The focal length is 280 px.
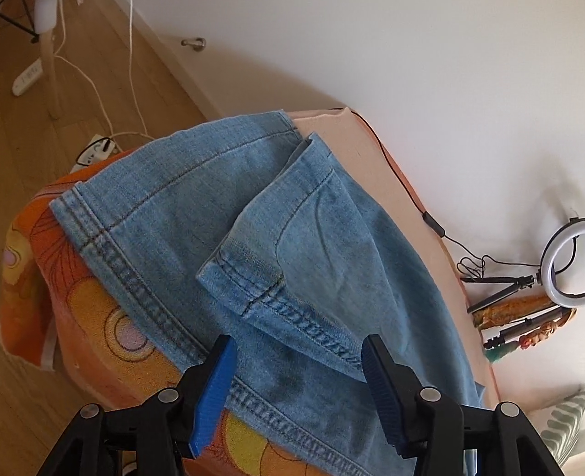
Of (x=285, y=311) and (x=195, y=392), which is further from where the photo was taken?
(x=285, y=311)

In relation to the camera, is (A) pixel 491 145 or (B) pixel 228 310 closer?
(B) pixel 228 310

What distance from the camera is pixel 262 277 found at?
0.131 m

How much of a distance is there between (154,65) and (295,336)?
0.914 m

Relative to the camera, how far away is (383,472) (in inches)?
5.50

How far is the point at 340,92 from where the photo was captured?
22.77 inches

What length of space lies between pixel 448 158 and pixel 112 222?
2.031 ft

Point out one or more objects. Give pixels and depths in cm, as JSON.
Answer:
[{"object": "orange floral cloth", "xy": [90, 302], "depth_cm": 9.3}, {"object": "light-blue jeans", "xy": [195, 201], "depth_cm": 15.0}]

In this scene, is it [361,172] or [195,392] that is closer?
[195,392]

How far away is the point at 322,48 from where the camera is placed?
552 mm

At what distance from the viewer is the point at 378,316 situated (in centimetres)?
19.5

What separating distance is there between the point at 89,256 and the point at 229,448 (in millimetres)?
104

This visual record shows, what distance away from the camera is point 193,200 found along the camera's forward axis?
0.490 ft

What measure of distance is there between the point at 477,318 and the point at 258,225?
0.663 m

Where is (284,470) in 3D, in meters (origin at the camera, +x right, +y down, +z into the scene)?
(-0.005, 0.116, 0.107)

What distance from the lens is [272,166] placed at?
21.0 centimetres

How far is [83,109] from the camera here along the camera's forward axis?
46.2 cm

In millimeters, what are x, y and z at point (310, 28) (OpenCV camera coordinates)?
(37, -504, 540)
